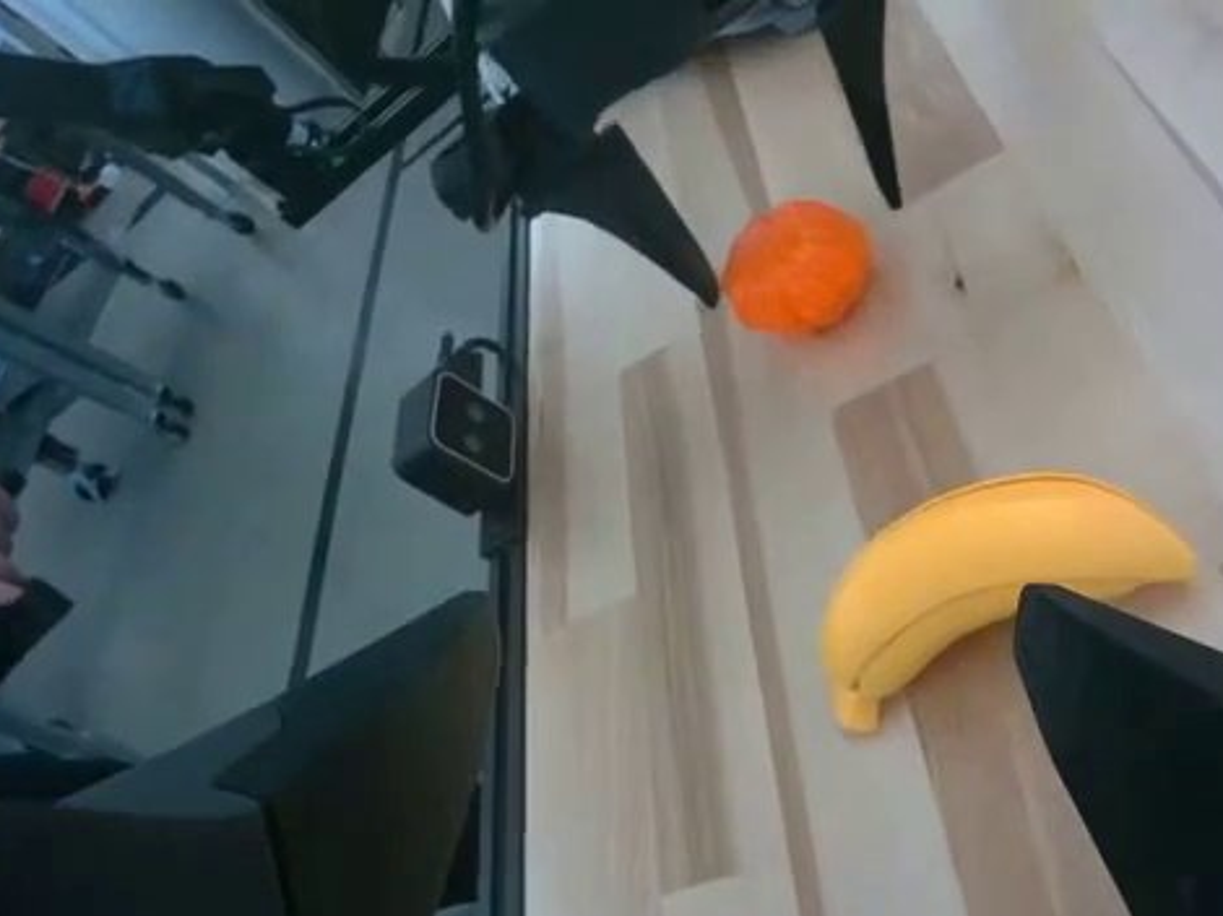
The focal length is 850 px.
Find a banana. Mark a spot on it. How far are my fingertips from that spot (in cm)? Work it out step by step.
Where the fingertips would meet: pixel (759, 616), depth ≈ 10.9 cm
Banana: pixel (987, 586), depth ≈ 20.8 cm
Forward = object depth − fingertip depth = 20.8 − 10.9 = 9.9 cm
Right of the fingertips ≈ 6.6 cm
Down from the fingertips ≈ 1.0 cm
Total distance = √(forward² + right² + down²) = √(9.9² + 6.6² + 1.0²) = 11.9 cm
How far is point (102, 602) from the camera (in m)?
2.943
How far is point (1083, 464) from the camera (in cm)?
23.2
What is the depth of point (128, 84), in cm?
66.2
